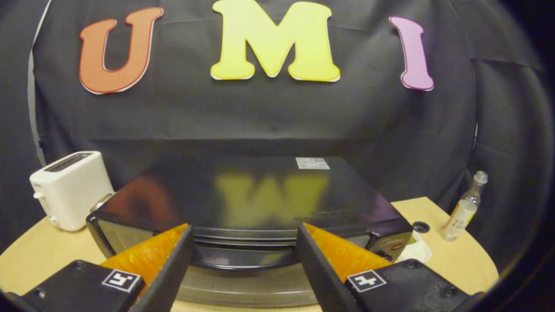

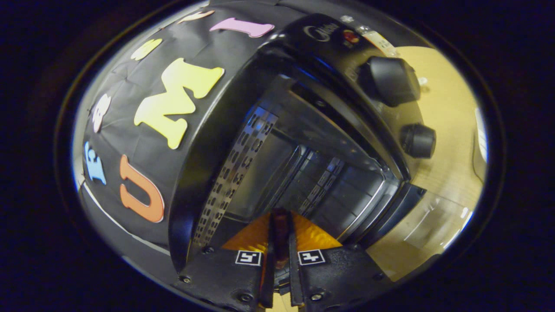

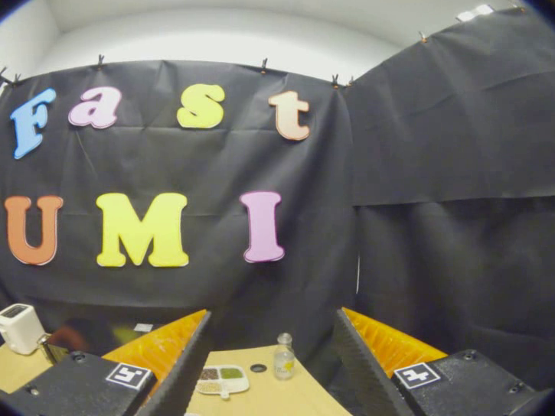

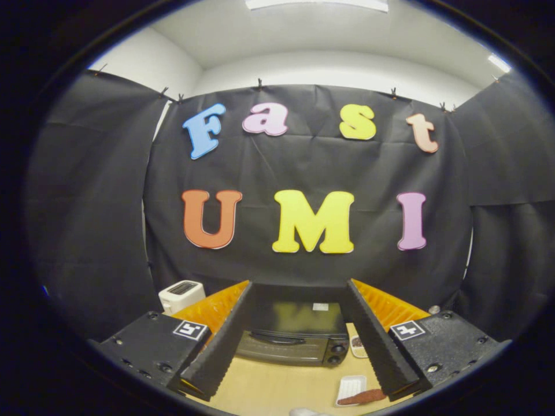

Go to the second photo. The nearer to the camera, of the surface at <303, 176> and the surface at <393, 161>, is the surface at <393, 161>.
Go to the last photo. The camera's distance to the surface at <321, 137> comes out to 814 mm.
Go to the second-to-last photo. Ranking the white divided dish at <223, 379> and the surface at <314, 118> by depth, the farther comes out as the surface at <314, 118>.
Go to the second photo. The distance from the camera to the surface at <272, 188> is 286 mm.
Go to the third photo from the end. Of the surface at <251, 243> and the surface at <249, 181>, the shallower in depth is the surface at <251, 243>.
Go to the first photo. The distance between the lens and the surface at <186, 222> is 168 mm.
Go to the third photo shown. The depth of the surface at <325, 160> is 1064 mm.
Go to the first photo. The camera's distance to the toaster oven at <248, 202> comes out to 213 mm.
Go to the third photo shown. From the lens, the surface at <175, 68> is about 858 mm away.
